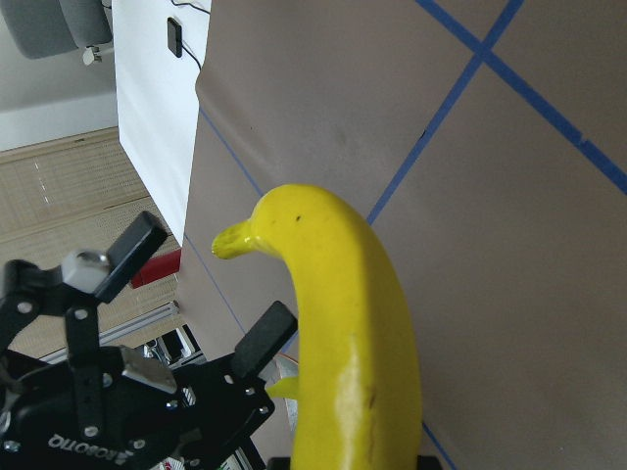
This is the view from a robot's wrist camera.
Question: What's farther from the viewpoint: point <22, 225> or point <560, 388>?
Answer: I think point <22, 225>.

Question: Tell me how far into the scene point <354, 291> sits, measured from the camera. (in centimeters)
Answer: The depth is 10.8 centimetres.

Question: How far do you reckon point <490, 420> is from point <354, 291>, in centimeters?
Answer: Somewhere around 46.7 centimetres.

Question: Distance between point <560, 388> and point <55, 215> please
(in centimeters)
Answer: I'd say 225.2 centimetres.

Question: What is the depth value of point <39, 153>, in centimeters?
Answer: Maybe 227.4 centimetres.

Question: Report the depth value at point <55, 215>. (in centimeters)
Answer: I'd say 212.4 centimetres.

